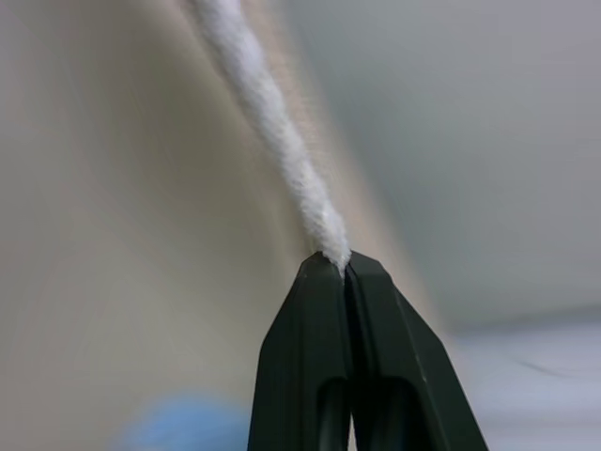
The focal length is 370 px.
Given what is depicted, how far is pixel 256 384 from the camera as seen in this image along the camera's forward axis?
6.1 cm

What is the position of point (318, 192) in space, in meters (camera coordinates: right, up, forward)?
(0.006, 0.008, 0.092)

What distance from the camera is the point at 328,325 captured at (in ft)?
0.216

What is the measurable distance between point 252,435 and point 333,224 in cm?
5.1

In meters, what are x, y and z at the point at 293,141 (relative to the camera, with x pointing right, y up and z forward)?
(-0.001, 0.020, 0.090)

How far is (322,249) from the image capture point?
0.290ft

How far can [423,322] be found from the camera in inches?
2.74

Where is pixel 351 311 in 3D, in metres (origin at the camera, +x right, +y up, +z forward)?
(0.011, -0.017, 0.072)

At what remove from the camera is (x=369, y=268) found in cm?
8.0

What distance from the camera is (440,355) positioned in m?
0.064

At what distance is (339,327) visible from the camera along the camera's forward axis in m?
0.067

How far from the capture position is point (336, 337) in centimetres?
6.4

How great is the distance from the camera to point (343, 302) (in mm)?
74
